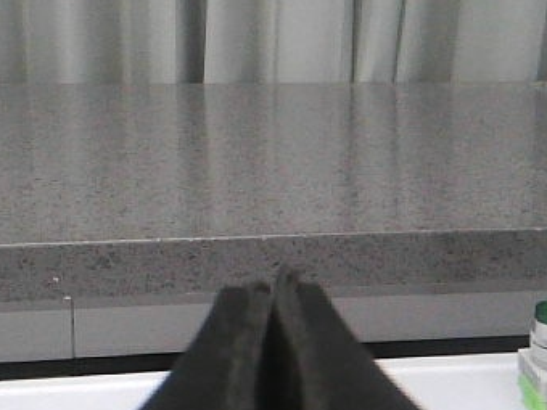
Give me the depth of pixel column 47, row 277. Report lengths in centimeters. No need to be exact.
52 centimeters

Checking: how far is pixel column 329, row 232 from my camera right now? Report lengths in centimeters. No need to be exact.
54 centimeters

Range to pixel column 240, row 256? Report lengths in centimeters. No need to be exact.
53 centimeters

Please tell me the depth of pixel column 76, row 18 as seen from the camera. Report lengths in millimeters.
1074 millimeters

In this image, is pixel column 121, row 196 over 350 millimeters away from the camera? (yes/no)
yes

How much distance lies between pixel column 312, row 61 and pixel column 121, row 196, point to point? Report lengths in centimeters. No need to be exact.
59 centimeters

